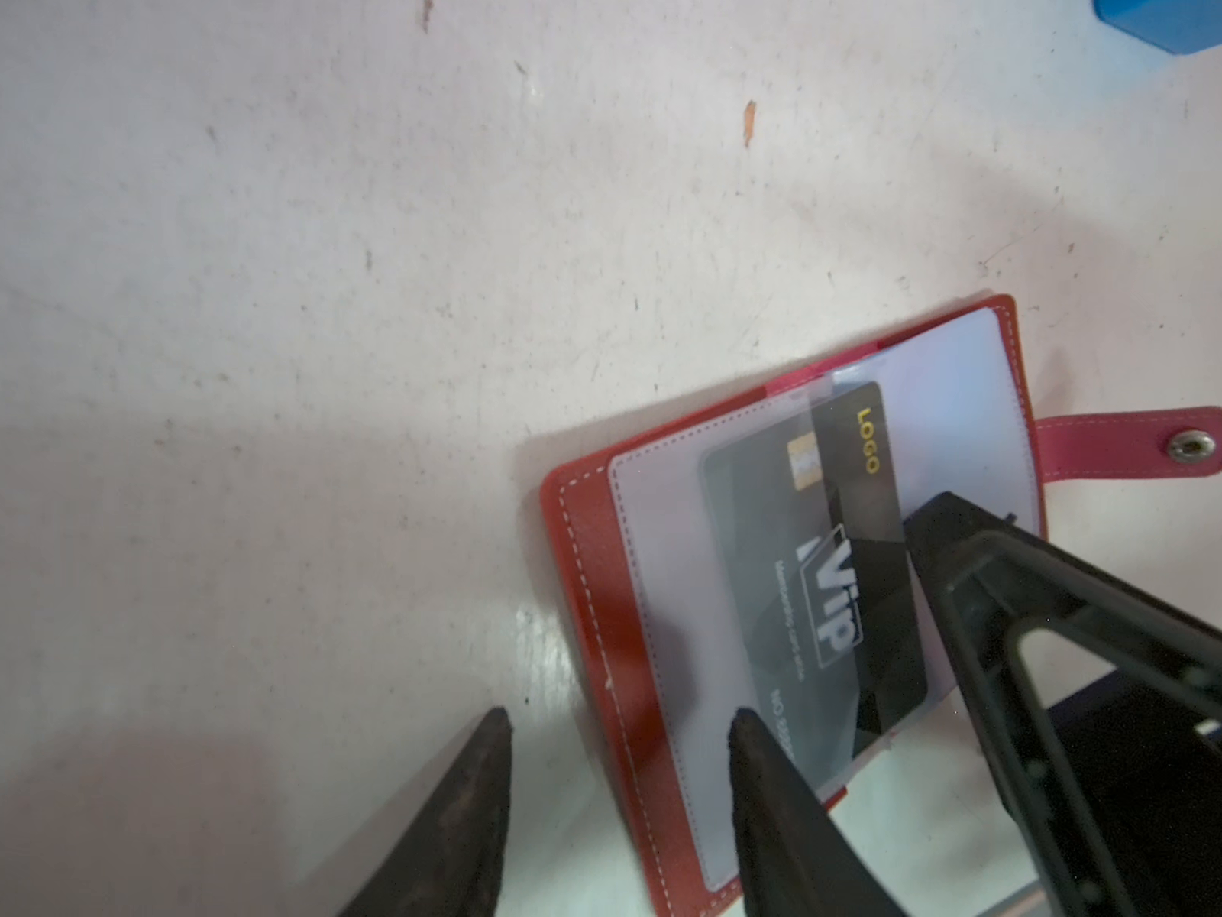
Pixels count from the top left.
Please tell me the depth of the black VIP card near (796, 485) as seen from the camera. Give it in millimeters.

It's 115mm away.

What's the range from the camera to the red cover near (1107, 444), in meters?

About 0.148m.

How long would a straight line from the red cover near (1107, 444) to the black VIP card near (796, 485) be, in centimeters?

I get 10.7cm.

